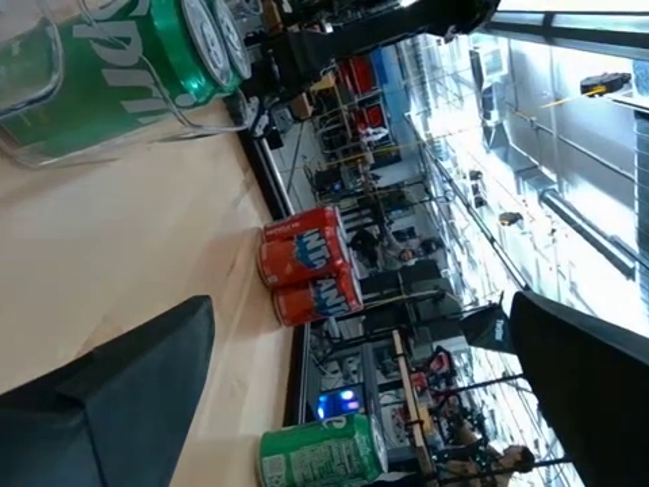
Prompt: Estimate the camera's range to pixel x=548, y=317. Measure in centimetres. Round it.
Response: 9 cm or so.

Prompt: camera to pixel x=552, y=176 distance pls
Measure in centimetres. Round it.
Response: 465 cm.

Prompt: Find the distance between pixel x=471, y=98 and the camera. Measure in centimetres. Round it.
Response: I'd say 496 cm.

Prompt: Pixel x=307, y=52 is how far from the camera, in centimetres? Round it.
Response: Maybe 66 cm.

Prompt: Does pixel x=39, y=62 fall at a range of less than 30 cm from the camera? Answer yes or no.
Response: Yes

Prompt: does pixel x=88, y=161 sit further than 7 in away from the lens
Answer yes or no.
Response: Yes

